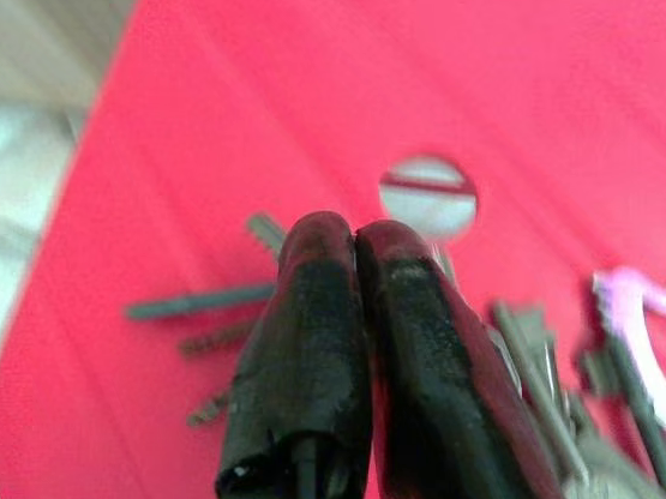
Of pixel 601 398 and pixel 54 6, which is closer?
pixel 601 398

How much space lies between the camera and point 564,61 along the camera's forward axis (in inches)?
5.56

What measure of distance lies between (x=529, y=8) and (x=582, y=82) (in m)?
0.03

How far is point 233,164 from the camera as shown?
162 millimetres

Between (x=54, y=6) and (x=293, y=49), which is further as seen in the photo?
(x=54, y=6)

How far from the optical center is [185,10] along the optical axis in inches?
6.83

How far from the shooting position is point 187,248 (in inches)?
6.06

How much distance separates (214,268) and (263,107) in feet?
0.19

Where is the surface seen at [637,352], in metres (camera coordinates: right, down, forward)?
(0.078, 0.026, 0.122)

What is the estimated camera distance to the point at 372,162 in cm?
15.8

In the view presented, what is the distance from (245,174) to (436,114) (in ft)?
0.21

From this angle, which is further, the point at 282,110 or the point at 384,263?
the point at 282,110

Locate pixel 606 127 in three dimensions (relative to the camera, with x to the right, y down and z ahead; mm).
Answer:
(80, -36, 141)

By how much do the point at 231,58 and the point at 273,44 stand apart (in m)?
0.01

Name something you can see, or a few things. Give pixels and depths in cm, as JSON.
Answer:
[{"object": "pink clip", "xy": [640, 324], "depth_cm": 12.8}]

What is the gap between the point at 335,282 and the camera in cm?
6.5

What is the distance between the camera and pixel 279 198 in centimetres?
15.6

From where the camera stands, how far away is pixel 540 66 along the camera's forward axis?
14.2 cm
